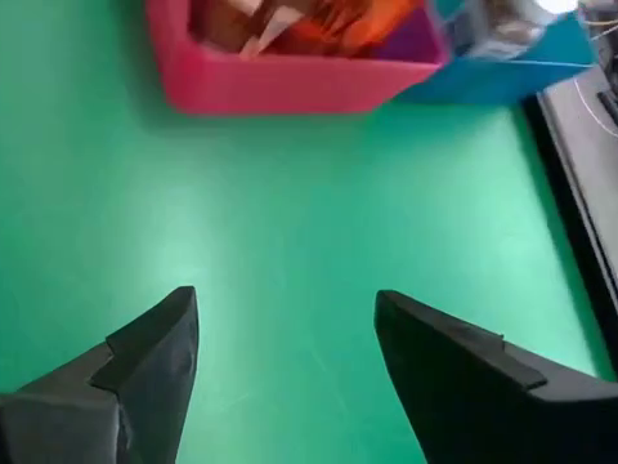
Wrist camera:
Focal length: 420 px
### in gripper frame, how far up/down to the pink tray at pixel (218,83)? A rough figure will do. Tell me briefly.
Move the gripper 5 cm up.

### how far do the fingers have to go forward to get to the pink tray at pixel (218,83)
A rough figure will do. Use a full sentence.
For the fingertips to be even with the pink tray at pixel (218,83), the arm must advance 15 cm.

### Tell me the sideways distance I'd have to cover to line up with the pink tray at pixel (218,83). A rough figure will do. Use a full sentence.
Taken left-right from the claw, the pink tray at pixel (218,83) is located 3 cm to the left.

